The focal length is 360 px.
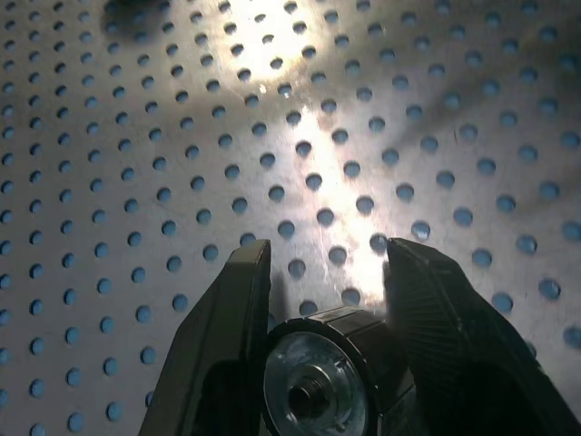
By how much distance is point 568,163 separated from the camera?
0.121 m

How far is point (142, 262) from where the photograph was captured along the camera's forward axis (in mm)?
139

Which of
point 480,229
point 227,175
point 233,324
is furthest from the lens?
point 227,175

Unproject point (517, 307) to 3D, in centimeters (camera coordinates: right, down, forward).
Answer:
(7.1, 2.8, 11.0)

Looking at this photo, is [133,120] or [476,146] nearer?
[476,146]

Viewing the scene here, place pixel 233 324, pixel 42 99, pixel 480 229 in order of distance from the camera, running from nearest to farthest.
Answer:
pixel 233 324 → pixel 480 229 → pixel 42 99

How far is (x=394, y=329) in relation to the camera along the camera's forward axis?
0.361 feet

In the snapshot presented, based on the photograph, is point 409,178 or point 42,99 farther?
point 42,99

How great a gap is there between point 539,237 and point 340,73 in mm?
98

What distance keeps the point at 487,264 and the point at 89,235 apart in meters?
0.151

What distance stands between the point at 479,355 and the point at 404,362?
0.133 ft

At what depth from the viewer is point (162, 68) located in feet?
0.556

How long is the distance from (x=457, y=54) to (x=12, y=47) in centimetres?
23.0

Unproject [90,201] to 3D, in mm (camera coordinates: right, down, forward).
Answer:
(-86, -8, 152)

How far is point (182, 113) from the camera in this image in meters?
0.159

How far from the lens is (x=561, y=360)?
103mm

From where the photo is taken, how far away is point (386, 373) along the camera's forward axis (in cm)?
8.6

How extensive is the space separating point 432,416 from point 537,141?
0.341 feet

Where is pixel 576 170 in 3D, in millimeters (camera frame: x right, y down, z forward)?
(98, -17, 120)

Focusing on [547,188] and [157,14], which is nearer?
[547,188]

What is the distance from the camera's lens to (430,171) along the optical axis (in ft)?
0.424

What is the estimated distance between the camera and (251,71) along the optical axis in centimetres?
15.9
